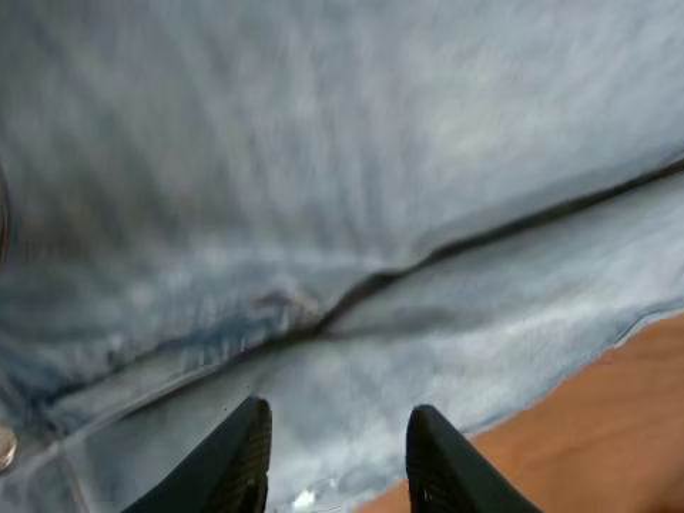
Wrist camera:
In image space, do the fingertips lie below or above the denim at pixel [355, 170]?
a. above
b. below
b.
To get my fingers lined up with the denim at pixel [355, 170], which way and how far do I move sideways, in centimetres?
right: 0.7 cm
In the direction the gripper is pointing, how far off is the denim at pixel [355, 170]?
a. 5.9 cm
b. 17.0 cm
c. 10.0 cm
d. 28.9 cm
b.
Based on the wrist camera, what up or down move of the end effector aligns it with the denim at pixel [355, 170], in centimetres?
up: 0.6 cm
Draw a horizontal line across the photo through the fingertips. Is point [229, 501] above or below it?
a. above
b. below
b.
